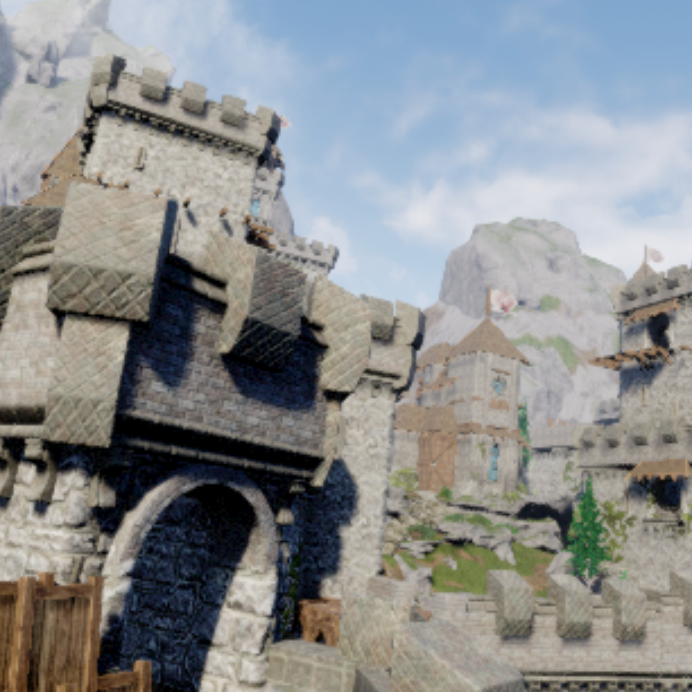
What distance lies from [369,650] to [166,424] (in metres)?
5.00

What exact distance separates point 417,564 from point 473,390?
79.8ft

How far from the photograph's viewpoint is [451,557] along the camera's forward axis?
63.3 metres

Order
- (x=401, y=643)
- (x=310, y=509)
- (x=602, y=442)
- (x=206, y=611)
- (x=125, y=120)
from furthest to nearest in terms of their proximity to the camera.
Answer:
(x=602, y=442), (x=125, y=120), (x=310, y=509), (x=206, y=611), (x=401, y=643)

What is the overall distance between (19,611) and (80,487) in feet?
6.49

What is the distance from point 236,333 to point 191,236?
34.8 m

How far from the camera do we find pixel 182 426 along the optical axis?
11.1 metres

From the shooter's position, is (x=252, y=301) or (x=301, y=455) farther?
(x=301, y=455)

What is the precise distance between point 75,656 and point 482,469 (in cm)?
7026

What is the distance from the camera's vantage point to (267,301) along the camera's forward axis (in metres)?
12.1

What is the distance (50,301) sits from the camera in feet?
33.0

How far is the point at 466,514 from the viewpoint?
73.9 meters

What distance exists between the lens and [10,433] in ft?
34.8

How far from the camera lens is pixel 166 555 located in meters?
14.4

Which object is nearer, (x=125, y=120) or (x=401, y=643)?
(x=401, y=643)

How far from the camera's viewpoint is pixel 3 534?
35.4 feet

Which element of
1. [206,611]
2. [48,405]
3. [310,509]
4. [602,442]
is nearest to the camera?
[48,405]

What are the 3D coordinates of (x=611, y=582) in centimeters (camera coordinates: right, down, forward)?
(1143, 1010, 3078)

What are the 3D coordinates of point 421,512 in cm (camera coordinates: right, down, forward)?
(763, 1640, 7178)

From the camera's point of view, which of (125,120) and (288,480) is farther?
(125,120)

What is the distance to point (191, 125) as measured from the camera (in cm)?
4565

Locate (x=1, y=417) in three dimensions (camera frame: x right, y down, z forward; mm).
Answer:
(-5033, 1033, 10837)

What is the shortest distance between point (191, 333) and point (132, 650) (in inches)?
272
